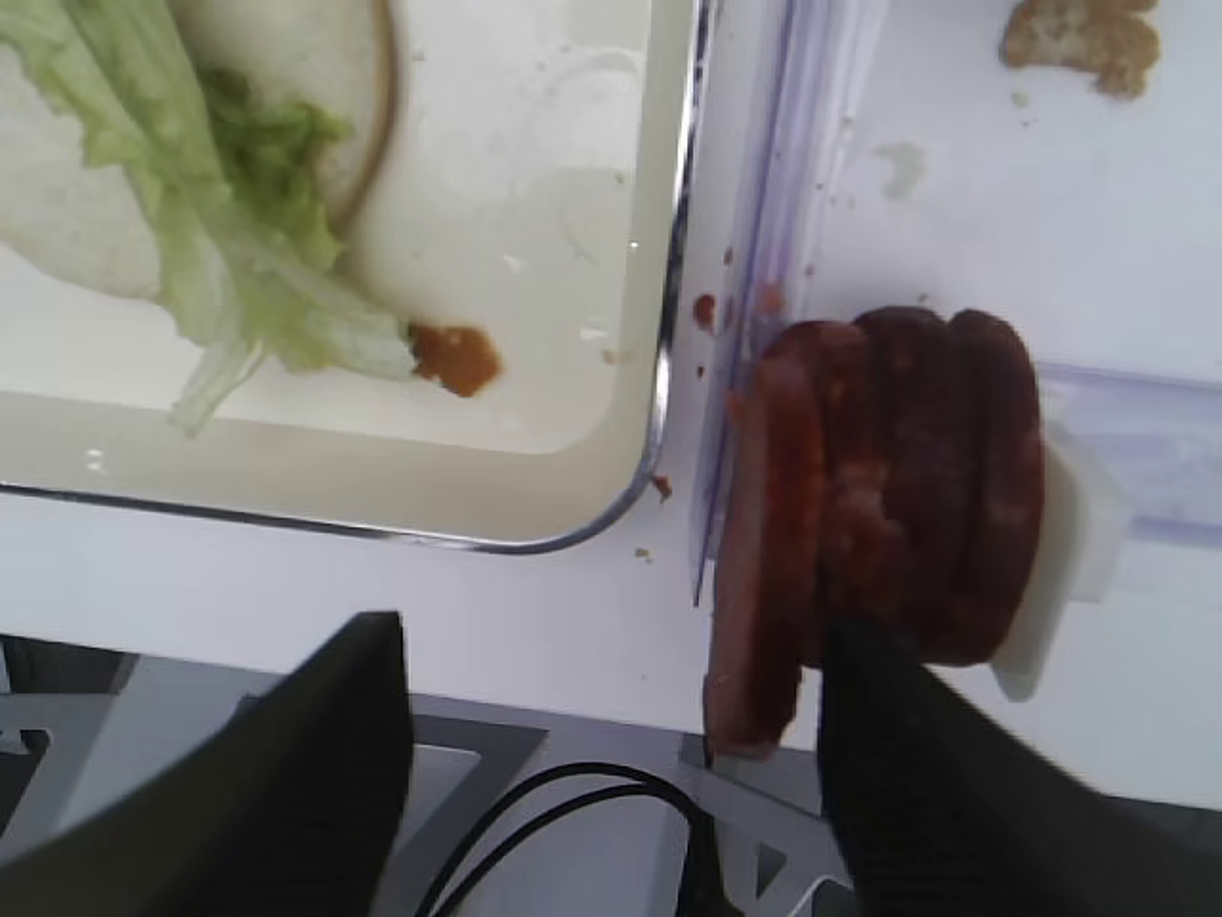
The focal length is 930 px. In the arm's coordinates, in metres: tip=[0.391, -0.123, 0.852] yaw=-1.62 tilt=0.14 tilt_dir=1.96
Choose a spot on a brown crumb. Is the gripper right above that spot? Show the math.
Brown crumb: pixel (1093, 37)
Where the gripper would land: (656, 462)
Offset right in the image ≈ 0.069 m
Offset up in the image ≈ 0.074 m
Image right, in the arm's axes = (cos(yaw), sin(yaw)) = (cos(-1.62), sin(-1.62)) = (-0.049, -0.999)
Image up, in the arm's axes = (-sin(yaw), cos(yaw)) = (0.999, -0.049)
Move = offset right × image right + offset up × image up = 0.069 × (-0.049, -0.999) + 0.074 × (0.999, -0.049) = (0.071, -0.073) m
New position = tip + move = (0.391, -0.123) + (0.071, -0.073) = (0.462, -0.196) m
Length of the move = √(0.071² + (-0.073)²) = 0.102 m
Lined up (within 0.02 m)? 0.102 ≥ 0.02, so no
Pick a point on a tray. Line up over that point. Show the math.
Tray: pixel (520, 214)
Where the gripper would land: (656, 462)
Offset right in the image ≈ -0.030 m
Offset up in the image ≈ 0.041 m
Image right, in the arm's axes = (cos(yaw), sin(yaw)) = (cos(-1.62), sin(-1.62)) = (-0.049, -0.999)
Image up, in the arm's axes = (-sin(yaw), cos(yaw)) = (0.999, -0.049)
Move = offset right × image right + offset up × image up = -0.030 × (-0.049, -0.999) + 0.041 × (0.999, -0.049) = (0.042, 0.028) m
New position = tip + move = (0.391, -0.123) + (0.042, 0.028) = (0.433, -0.095) m
Length of the move = √(0.042² + 0.028²) = 0.050 m
Lined up already (within 0.02 m)? 0.050 ≥ 0.02, so no
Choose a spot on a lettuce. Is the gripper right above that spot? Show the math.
Lettuce: pixel (218, 170)
Where the gripper would land: (656, 462)
Offset right in the image ≈ -0.066 m
Offset up in the image ≈ 0.055 m
Image right, in the arm's axes = (cos(yaw), sin(yaw)) = (cos(-1.62), sin(-1.62)) = (-0.049, -0.999)
Image up, in the arm's axes = (-sin(yaw), cos(yaw)) = (0.999, -0.049)
Move = offset right × image right + offset up × image up = -0.066 × (-0.049, -0.999) + 0.055 × (0.999, -0.049) = (0.058, 0.063) m
New position = tip + move = (0.391, -0.123) + (0.058, 0.063) = (0.449, -0.060) m
Length of the move = √(0.058² + 0.063²) = 0.086 m
Lined up (within 0.02 m)? 0.086 ≥ 0.02, so no
